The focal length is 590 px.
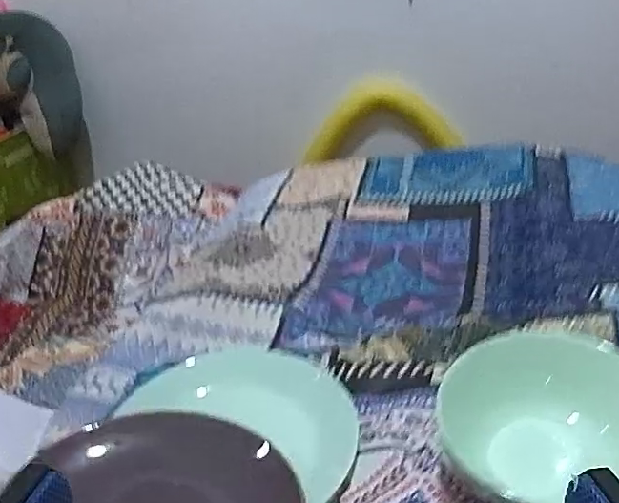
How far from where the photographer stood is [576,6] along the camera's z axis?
1.341 m

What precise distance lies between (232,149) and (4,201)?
686 millimetres

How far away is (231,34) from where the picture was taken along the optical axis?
1.582 meters

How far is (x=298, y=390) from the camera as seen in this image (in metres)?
0.436

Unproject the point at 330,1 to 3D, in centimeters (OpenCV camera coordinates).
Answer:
(5.4, -67.2, 148.5)

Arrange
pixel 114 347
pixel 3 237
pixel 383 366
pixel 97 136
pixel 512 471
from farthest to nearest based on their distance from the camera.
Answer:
1. pixel 97 136
2. pixel 3 237
3. pixel 114 347
4. pixel 383 366
5. pixel 512 471

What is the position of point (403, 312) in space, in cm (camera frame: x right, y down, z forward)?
(10.4, 6.6, 64.3)

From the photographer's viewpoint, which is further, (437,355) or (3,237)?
(3,237)

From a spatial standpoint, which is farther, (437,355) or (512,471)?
(437,355)

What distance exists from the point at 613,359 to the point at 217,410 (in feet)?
0.953

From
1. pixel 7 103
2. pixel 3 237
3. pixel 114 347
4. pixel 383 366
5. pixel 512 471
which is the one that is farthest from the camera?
pixel 7 103

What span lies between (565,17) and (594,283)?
1092 mm

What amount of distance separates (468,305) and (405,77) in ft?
3.443

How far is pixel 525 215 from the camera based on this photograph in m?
0.729

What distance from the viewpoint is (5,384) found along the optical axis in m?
0.714

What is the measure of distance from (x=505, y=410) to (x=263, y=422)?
0.175 m

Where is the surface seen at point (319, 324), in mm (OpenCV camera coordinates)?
(10, 78, 635)

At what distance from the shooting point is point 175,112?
1723 millimetres

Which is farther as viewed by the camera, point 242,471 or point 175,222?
point 175,222

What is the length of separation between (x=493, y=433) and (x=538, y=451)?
0.107ft

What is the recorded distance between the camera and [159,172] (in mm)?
1102

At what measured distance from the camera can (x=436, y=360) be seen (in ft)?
1.436

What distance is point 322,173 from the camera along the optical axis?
3.130 ft
